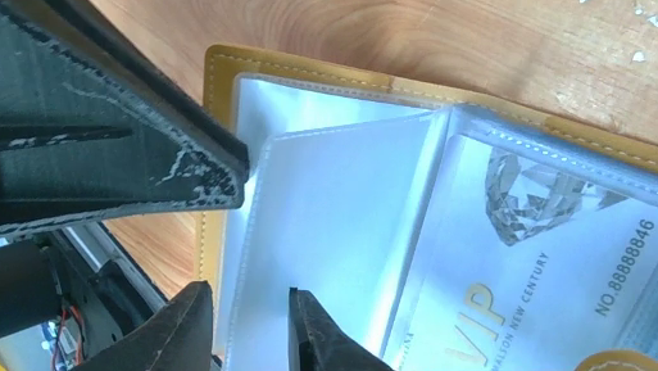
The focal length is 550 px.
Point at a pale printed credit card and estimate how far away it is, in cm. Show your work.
Location: (541, 245)
Edges: (415, 248), (627, 319)
Size in the image = √((627 − 415)² + (319 − 248)²) = 224 px
Physical size ≈ 5.5 cm
Depth = focal length × physical size ÷ size in the image = 550 × 5.5 ÷ 224 = 13.5 cm
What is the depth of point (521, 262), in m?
0.138
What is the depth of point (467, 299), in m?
0.153
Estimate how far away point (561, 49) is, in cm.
13.1
